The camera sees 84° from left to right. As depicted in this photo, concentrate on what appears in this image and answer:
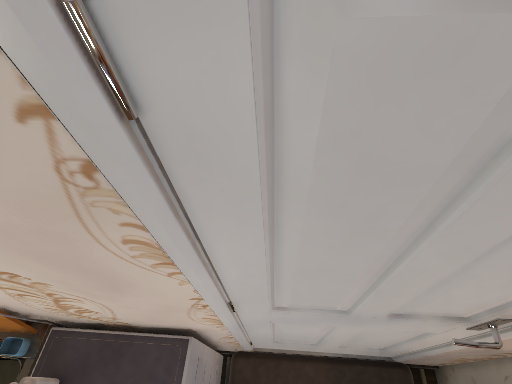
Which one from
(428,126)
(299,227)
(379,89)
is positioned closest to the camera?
(379,89)

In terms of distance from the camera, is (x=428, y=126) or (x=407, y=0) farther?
(x=428, y=126)

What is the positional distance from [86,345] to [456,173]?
1363 mm

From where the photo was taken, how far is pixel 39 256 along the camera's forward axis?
524 millimetres

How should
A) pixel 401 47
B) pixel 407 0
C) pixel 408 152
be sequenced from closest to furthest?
pixel 407 0 < pixel 401 47 < pixel 408 152

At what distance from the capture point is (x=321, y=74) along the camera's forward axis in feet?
0.68

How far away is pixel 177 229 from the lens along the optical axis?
397 mm

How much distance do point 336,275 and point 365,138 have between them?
14.82 inches

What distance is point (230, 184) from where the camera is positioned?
12.67 inches

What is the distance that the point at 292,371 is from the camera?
5.254 feet

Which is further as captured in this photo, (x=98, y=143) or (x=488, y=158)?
(x=488, y=158)

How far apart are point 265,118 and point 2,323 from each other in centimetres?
142.6

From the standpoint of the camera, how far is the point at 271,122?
10.04 inches

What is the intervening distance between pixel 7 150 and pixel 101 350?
1126 millimetres

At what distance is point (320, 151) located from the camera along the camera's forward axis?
273 millimetres

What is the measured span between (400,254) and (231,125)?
0.39 meters

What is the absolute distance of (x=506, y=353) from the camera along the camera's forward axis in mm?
1104

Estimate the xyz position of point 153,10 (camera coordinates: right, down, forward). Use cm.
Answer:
(-6.4, -11.3, 17.5)

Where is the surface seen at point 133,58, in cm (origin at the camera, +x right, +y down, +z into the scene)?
(-8.8, -9.6, 20.2)

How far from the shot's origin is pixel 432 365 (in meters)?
1.67

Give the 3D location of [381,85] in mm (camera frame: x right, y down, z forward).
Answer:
(94, -80, 211)

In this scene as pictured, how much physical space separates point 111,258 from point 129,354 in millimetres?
812

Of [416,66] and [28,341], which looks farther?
[28,341]
